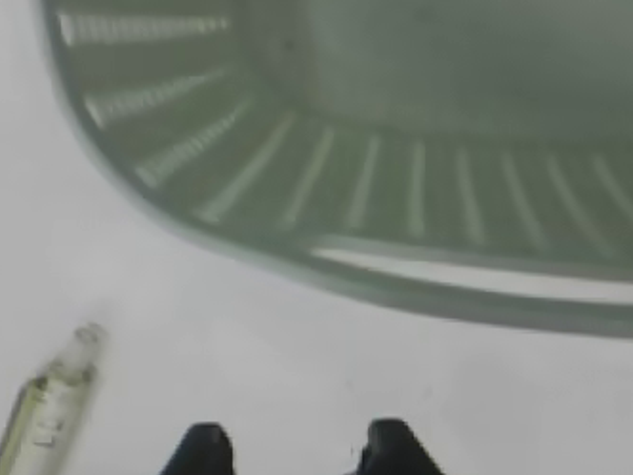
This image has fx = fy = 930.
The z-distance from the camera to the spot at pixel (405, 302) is 23.1 cm.
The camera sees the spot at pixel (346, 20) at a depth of 21.8 cm.
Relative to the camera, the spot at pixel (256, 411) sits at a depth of 24.0 cm.
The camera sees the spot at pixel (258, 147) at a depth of 22.6 cm.
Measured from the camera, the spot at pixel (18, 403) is 24.0 cm away.
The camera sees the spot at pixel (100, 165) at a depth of 23.1 cm.
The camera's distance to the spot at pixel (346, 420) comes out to 23.8 cm.
